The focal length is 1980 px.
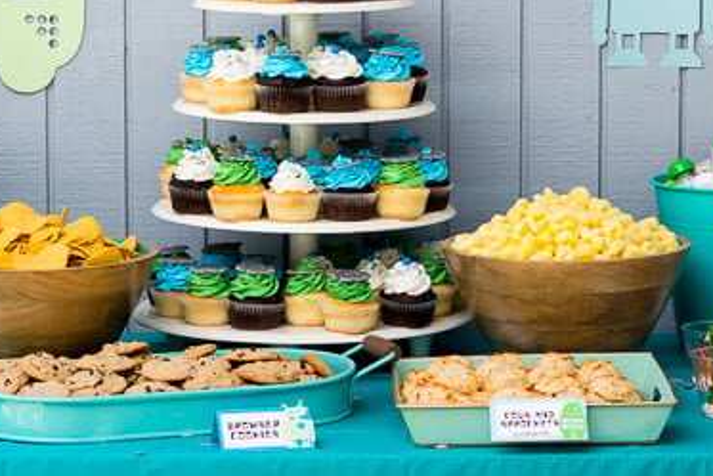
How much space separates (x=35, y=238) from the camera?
3.64 meters

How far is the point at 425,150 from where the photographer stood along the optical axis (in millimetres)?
3802

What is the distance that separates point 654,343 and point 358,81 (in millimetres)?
879

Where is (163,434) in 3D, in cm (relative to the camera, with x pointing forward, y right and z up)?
(330, -32, -33)

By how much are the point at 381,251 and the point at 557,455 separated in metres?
0.78

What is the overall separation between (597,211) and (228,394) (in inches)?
32.5

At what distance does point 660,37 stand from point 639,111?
16 cm

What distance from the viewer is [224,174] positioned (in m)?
3.69

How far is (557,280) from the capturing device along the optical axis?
11.7 ft

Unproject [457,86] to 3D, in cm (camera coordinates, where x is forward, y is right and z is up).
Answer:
(419, 21, 32)

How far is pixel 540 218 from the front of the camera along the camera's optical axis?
3661mm

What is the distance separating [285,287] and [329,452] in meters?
0.60

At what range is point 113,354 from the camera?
346cm

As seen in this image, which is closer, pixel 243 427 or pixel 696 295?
pixel 243 427

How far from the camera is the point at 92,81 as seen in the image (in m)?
4.19

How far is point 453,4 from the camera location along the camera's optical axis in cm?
416

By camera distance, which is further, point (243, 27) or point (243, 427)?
point (243, 27)

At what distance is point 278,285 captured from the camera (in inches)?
147

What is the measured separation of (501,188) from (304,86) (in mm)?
701

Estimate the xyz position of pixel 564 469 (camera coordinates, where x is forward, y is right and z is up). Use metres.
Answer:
(3.18, 0.33, -0.37)

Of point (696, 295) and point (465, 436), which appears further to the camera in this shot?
point (696, 295)
